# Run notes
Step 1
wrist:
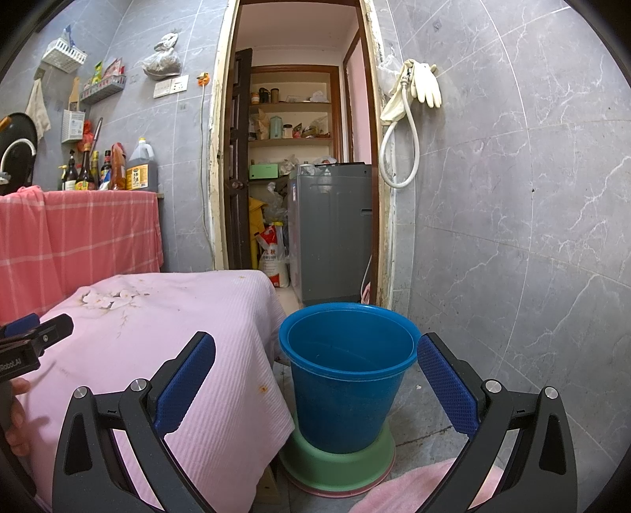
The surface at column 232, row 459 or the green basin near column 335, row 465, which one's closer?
The surface at column 232, row 459.
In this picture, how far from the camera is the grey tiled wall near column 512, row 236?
The grey tiled wall near column 512, row 236 sits about 45.2 cm away.
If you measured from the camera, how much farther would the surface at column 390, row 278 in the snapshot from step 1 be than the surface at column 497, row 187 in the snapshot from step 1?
Something like 55.4 cm.
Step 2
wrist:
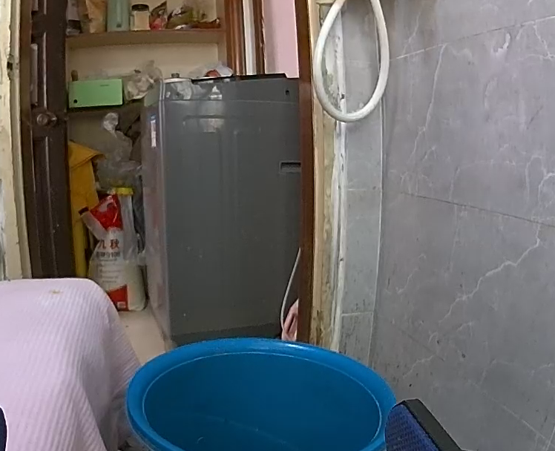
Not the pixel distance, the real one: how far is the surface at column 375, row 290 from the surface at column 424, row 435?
My estimate is 102.9 cm.
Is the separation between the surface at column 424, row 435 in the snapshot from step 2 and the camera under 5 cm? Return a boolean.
false
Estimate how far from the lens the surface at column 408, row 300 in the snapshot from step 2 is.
The surface at column 408, row 300 in the snapshot from step 2 sits about 95.2 cm away.
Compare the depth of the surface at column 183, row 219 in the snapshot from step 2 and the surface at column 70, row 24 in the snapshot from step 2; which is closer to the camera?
The surface at column 183, row 219 in the snapshot from step 2.
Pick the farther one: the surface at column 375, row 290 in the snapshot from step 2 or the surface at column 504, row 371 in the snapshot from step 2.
I'd go with the surface at column 375, row 290 in the snapshot from step 2.
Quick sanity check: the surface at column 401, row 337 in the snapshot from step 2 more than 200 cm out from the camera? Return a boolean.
false
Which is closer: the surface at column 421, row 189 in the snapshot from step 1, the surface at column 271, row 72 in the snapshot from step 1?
I'd say the surface at column 421, row 189 in the snapshot from step 1.
